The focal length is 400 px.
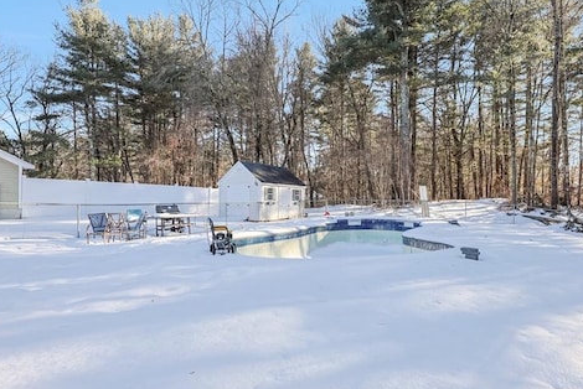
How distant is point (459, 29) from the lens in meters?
18.9

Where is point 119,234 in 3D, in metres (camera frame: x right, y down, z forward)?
(-3.96, 0.95, 9.84)

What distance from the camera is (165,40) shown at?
25392 millimetres

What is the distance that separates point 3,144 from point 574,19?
30.4m

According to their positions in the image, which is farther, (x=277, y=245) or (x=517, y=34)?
(x=517, y=34)

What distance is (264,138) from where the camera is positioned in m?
24.1

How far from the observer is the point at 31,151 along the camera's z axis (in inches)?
1024

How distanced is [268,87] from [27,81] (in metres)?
14.6

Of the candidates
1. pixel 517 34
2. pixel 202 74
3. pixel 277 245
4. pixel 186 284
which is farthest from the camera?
pixel 202 74

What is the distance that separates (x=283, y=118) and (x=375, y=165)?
6.54 metres

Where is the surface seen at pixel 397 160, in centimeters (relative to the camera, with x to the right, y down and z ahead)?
(538, -172, 1999)

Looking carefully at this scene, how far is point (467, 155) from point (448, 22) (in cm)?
1251

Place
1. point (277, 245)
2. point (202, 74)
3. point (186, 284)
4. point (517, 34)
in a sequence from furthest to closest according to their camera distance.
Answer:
point (202, 74)
point (517, 34)
point (277, 245)
point (186, 284)

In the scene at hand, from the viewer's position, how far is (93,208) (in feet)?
59.5

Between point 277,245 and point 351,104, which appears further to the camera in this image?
point 351,104

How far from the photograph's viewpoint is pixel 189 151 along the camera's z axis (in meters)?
26.2

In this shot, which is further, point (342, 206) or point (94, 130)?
point (94, 130)

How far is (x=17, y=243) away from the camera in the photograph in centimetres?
848

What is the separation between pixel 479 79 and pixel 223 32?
14.7m

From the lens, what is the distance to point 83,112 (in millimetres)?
25796

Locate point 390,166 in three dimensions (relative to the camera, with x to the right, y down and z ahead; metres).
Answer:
(5.08, -1.42, 20.30)

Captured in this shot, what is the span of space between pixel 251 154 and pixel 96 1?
12.8 meters

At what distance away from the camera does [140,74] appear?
1015 inches
